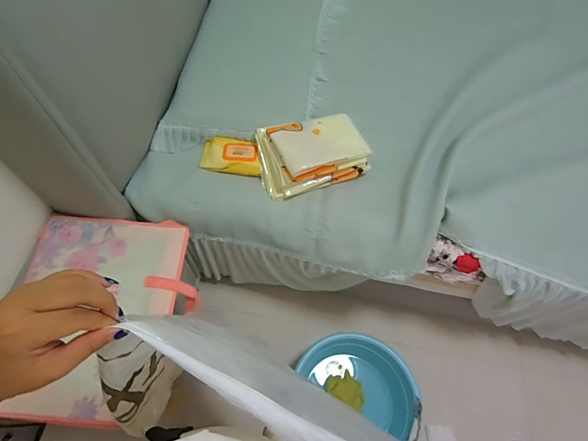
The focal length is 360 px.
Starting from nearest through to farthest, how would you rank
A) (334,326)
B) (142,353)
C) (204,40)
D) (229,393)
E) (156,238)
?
(229,393)
(142,353)
(156,238)
(204,40)
(334,326)

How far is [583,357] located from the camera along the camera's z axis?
136.0cm

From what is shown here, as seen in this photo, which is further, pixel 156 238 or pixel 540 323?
pixel 540 323

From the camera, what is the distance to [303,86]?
3.503ft

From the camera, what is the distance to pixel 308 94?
1.102 meters

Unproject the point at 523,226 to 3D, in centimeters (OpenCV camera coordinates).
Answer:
(63.6, 1.5, 104.0)

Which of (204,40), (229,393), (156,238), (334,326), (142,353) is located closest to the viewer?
(229,393)

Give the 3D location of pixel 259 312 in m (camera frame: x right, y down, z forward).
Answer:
(-0.132, 0.348, 1.356)

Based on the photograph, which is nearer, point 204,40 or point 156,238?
point 156,238

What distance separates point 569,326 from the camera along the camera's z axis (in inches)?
44.83

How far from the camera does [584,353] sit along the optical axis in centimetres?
132.8

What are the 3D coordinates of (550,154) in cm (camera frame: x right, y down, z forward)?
(74.7, -19.4, 109.8)

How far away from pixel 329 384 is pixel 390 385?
0.649 ft

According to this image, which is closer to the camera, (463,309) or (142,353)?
(142,353)

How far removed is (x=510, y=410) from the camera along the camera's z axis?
1.274m

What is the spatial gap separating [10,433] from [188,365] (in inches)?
42.62

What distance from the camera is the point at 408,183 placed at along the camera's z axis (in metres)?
0.997

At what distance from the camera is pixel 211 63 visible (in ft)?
3.351

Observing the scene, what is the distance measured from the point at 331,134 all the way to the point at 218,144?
32.0cm

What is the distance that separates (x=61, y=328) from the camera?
23.7 centimetres

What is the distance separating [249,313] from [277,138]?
705mm

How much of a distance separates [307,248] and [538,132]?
2.618 ft

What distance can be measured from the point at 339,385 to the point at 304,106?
901mm
